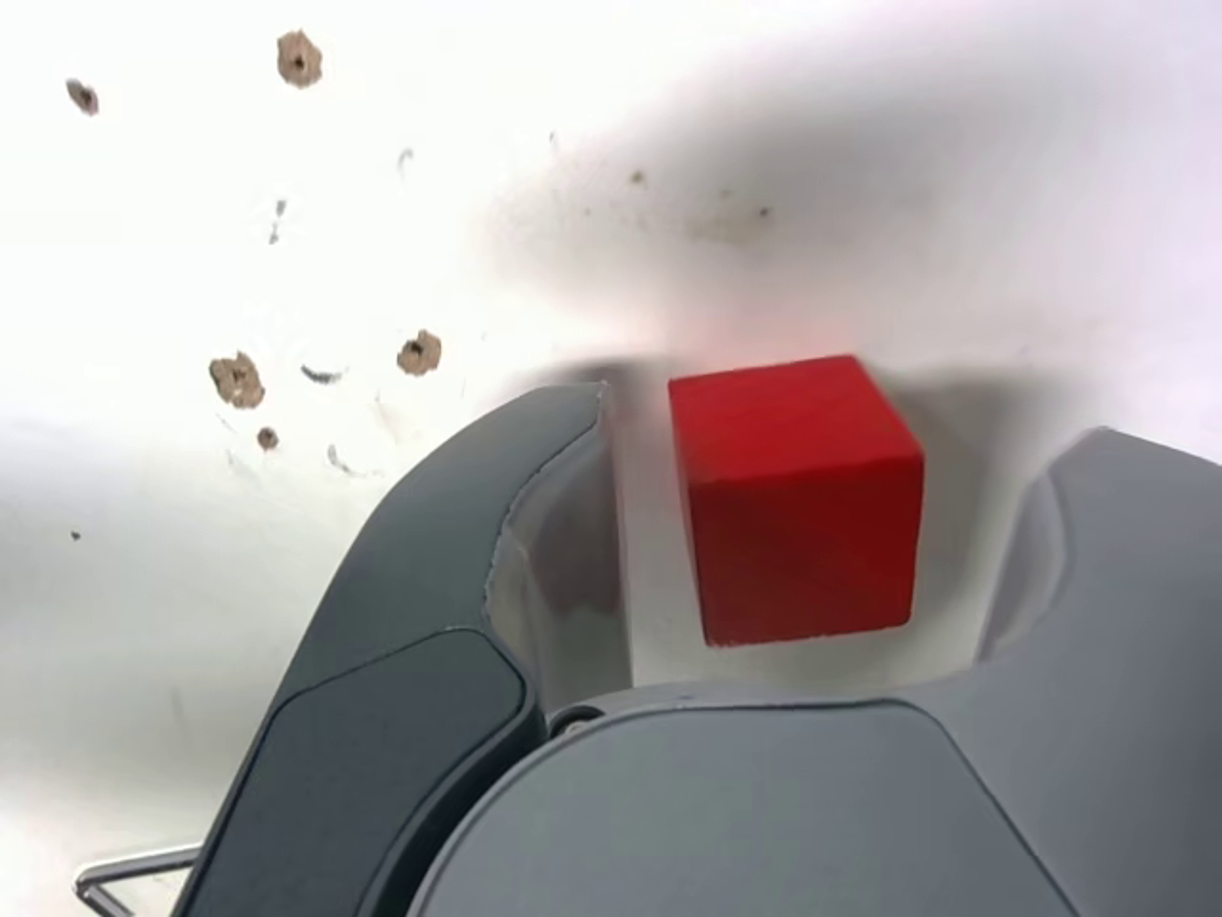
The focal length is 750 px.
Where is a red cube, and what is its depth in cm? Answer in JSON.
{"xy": [800, 501], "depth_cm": 12.5}
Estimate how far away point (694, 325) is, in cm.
15.0
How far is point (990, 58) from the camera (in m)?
0.12
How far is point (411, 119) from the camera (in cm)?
12.9
